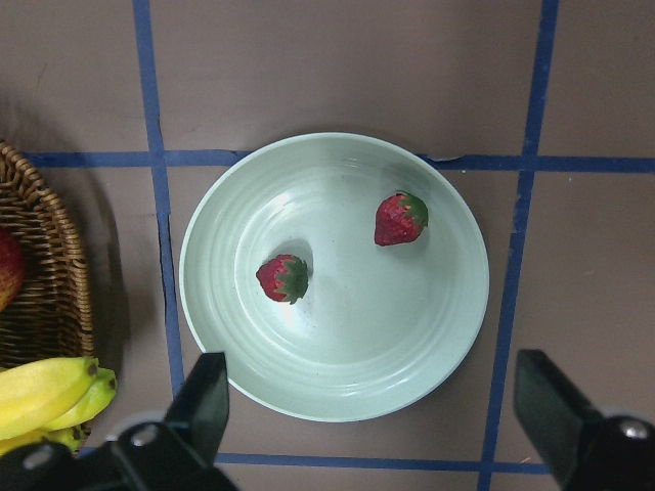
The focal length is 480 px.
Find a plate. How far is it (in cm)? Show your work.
Position in the image: (430, 348)
Edge pixels: (179, 277), (488, 277)
Span in pixels = 488 - 179 = 309 px
Actual span ~ 19.6 cm
Distance from the camera = focal length * actual span / span in pixels = 480 * 19.6 / 309 = 30.4 cm
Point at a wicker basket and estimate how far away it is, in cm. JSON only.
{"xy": [50, 267], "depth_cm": 32.4}
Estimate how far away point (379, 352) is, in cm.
33.8
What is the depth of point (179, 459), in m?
0.088
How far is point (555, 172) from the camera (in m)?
0.304
